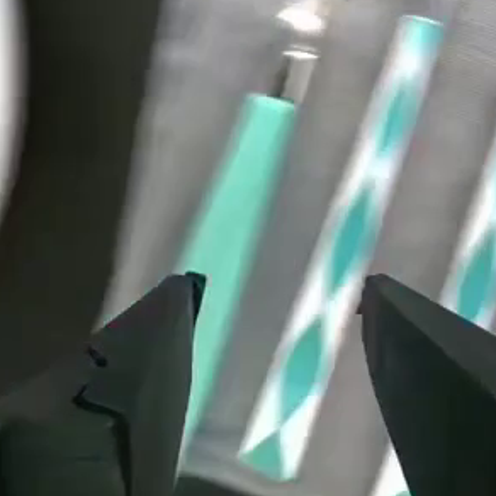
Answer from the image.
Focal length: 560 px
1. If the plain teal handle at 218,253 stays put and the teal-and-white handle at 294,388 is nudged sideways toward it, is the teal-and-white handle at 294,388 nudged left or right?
Left.
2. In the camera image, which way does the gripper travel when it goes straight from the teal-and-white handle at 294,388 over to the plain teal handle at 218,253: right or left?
Left.
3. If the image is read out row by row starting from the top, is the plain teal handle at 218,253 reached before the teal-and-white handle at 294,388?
Yes.
